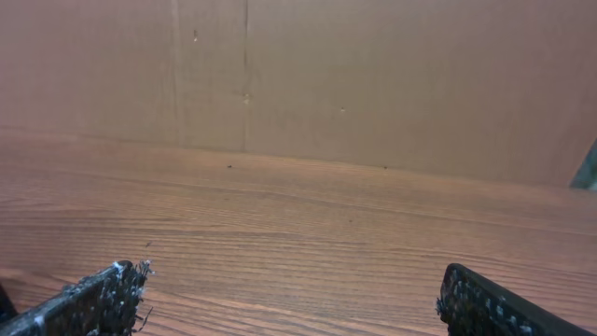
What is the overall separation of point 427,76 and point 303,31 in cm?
23.7

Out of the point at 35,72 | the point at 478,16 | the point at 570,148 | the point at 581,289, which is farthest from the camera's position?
the point at 35,72

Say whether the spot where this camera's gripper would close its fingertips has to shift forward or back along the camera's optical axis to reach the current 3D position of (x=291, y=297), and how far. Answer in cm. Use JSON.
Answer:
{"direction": "forward", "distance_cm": 21.9}

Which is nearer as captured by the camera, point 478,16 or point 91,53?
point 478,16

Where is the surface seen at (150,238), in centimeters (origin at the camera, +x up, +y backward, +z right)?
(-9.1, -38.2, -18.4)

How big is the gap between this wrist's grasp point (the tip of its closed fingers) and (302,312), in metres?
0.231

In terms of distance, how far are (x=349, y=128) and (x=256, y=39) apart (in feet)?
0.790

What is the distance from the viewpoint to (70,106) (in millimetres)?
653

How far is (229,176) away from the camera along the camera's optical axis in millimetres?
542

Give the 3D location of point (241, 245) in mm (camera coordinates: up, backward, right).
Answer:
(-99, -380, -69)

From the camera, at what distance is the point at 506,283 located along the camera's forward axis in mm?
348

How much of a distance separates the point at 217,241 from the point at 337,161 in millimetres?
323

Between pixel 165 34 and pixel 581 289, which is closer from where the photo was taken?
pixel 581 289

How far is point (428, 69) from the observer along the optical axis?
53.8 cm

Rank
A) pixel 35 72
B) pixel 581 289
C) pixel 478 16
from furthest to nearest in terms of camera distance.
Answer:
pixel 35 72 → pixel 478 16 → pixel 581 289

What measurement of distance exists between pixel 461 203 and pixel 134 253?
1.616 ft

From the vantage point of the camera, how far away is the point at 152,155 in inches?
23.82

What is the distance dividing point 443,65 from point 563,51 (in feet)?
0.623

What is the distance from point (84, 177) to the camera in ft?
1.668

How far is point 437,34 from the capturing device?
1.688 ft

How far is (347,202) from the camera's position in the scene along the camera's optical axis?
489 millimetres

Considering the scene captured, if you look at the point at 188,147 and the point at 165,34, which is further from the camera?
the point at 188,147

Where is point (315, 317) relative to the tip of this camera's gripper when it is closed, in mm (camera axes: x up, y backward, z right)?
(-112, -198, 19)

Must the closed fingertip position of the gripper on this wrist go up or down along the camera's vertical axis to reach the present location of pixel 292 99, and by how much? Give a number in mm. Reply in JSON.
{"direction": "up", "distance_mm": 166}

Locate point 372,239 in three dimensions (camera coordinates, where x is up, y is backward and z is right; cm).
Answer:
(-9.8, -40.6, 10.3)

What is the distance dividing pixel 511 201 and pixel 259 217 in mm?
435

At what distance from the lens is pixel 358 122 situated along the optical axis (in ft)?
1.941
